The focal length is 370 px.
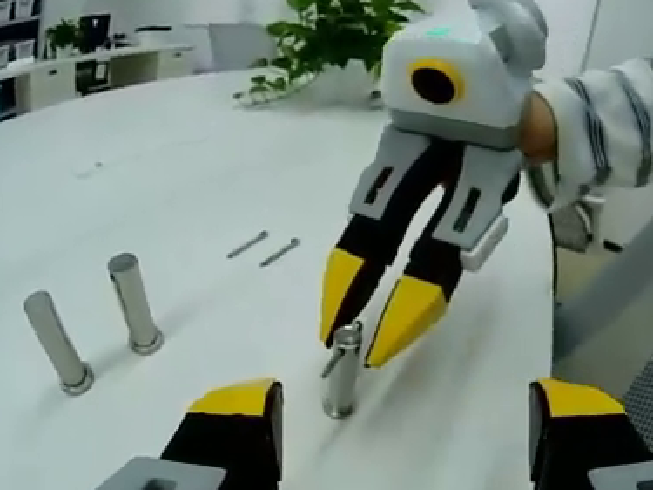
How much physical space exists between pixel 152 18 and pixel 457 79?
16.491 ft

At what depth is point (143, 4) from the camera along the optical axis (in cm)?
367.9

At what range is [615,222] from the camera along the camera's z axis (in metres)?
1.893

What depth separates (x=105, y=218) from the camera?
0.348m

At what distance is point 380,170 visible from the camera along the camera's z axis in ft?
0.667

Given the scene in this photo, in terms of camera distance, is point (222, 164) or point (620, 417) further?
point (222, 164)

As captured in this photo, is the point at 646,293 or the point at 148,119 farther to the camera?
the point at 148,119

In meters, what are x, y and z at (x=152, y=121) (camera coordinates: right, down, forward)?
(-0.361, -0.237, 0.657)

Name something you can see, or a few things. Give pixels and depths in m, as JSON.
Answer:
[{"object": "potted plant", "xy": [336, 23], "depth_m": 0.786}]

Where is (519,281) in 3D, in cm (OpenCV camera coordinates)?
(18.8, 3.8, 32.7)

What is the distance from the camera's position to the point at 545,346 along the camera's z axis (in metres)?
0.252

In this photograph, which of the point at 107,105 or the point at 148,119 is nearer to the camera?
the point at 148,119

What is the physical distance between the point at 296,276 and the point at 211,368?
11.5cm

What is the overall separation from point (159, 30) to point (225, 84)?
3.028 m

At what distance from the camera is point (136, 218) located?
35.4 centimetres

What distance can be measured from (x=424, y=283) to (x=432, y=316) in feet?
0.056

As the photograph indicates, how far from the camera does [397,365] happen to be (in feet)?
0.773

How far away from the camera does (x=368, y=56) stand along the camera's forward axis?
2.701 ft
